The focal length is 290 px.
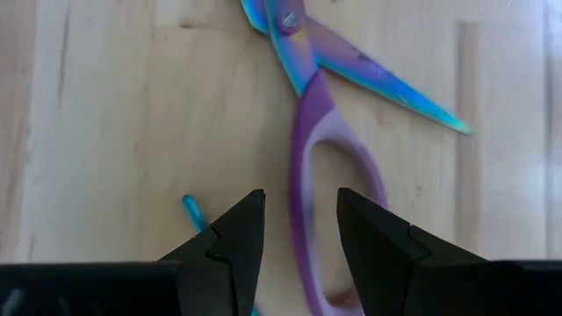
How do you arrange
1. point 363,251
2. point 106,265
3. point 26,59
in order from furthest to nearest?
point 26,59, point 363,251, point 106,265

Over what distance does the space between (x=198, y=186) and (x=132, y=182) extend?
0.086ft

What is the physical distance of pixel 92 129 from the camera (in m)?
0.114

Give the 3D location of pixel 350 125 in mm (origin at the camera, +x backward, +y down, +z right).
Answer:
(-122, -13, 30)

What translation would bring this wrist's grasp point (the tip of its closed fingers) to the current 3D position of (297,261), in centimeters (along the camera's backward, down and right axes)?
(-0.9, 2.4, -0.3)

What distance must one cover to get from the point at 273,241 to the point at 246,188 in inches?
0.97

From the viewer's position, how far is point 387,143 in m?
0.123

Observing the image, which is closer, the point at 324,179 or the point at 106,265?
the point at 106,265

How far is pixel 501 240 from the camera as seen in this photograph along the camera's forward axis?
0.125 metres

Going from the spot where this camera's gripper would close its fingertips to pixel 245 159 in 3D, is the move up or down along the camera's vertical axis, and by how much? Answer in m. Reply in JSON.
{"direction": "up", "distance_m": 0.018}

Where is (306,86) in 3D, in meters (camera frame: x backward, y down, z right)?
(-0.117, -0.029, 0.011)

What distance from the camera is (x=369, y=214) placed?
3.22 inches

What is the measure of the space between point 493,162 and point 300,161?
87 mm

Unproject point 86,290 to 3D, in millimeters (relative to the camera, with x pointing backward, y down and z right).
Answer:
(-36, 17, -25)

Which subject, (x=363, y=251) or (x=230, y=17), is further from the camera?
(x=230, y=17)

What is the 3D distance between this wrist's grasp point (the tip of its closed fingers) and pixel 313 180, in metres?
0.014

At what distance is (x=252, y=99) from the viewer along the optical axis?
0.119 m

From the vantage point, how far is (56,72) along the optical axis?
0.375 ft

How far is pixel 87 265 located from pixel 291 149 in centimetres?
8.9

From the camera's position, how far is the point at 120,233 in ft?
0.372

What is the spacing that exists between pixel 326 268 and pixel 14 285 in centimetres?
10.3

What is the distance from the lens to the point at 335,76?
0.402 ft

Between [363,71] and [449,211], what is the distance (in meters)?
0.071

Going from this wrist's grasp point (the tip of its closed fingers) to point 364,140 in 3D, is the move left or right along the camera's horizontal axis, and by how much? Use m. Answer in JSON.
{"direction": "right", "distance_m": 0.026}

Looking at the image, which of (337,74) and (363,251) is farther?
(337,74)

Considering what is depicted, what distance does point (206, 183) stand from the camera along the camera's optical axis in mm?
117

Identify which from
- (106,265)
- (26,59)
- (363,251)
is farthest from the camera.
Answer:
(26,59)
